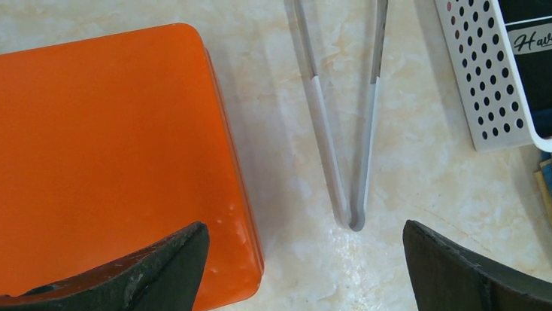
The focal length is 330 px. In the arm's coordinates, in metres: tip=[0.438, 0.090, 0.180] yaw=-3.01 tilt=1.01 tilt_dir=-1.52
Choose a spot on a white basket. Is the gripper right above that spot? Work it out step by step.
White basket: at (477, 83)
Spot straight below the gripper: (287, 228)
Error right in the image ≈ 0.177 m
Error up in the image ≈ 0.138 m
Image right, in the arm's axes = (cos(yaw), sin(yaw)) = (cos(-3.01), sin(-3.01)) = (-0.991, -0.131)
Image up, in the arm's axes = (-sin(yaw), cos(yaw)) = (0.131, -0.991)
Move = error right · image right + error up · image up = 0.177 · (-0.991, -0.131) + 0.138 · (0.131, -0.991) = (-0.157, -0.160) m
Goal = tip + move = (0.438, 0.090) + (-0.157, -0.160) = (0.281, -0.070) m
Length of the move = √((-0.157)² + (-0.160)²) = 0.224 m
Lined up (within 0.02 m)? 0.224 ≥ 0.02, so no
